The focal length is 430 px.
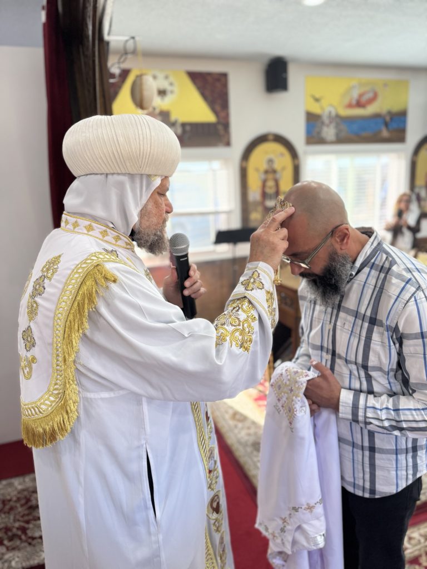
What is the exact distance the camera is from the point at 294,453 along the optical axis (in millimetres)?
1584

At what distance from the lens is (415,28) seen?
497 centimetres

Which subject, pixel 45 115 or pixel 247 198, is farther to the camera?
pixel 247 198

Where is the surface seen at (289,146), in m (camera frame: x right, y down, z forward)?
(1.17, -2.11, 6.55)

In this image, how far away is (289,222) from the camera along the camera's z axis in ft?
4.76

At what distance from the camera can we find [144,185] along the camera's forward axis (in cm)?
130

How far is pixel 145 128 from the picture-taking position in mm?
1271

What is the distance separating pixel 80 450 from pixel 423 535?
2062 mm

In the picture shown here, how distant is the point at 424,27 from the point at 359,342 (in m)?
5.12

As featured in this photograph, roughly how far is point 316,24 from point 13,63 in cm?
331

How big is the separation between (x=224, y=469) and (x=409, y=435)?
6.39ft

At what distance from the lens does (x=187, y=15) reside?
4.12 metres

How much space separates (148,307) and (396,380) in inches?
34.9

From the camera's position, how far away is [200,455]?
4.68 feet

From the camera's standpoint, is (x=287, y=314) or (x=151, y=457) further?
(x=287, y=314)

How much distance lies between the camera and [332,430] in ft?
5.08

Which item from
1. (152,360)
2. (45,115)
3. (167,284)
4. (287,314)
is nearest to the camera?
(152,360)

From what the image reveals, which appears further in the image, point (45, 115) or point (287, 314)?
point (287, 314)

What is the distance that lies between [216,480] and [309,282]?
818 mm

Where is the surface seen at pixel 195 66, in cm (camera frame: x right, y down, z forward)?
(-24, -294, 577)

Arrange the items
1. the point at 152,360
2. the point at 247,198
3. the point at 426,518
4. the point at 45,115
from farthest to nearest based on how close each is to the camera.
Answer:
the point at 247,198
the point at 45,115
the point at 426,518
the point at 152,360

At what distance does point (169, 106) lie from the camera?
5742mm

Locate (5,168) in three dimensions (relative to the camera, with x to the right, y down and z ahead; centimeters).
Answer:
(-146, -82, 299)
